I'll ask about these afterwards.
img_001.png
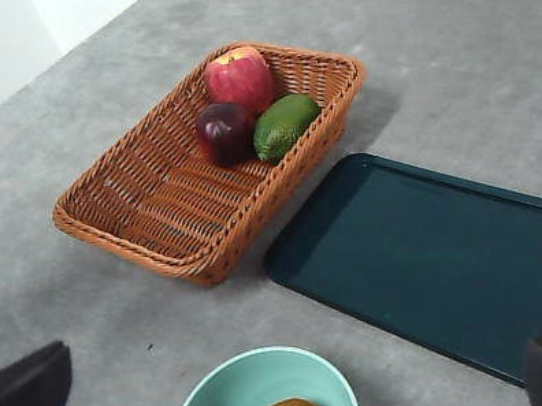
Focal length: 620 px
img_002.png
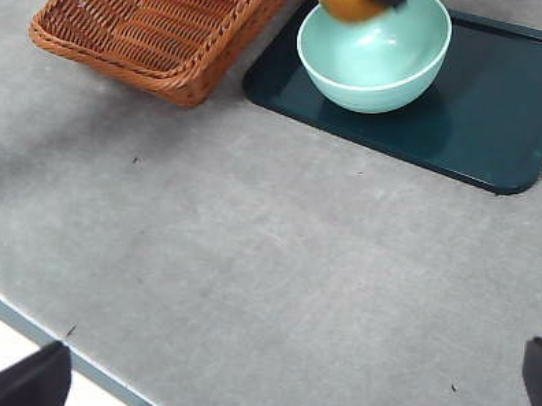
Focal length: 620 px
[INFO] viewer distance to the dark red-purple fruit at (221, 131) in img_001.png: 59 cm
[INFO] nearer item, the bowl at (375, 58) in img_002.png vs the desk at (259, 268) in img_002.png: the desk
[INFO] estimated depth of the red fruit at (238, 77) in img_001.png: 63 cm
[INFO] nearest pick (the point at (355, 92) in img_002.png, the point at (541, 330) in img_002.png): the point at (541, 330) in img_002.png
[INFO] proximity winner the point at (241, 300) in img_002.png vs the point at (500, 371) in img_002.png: the point at (500, 371) in img_002.png
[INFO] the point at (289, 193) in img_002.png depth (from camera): 49 cm
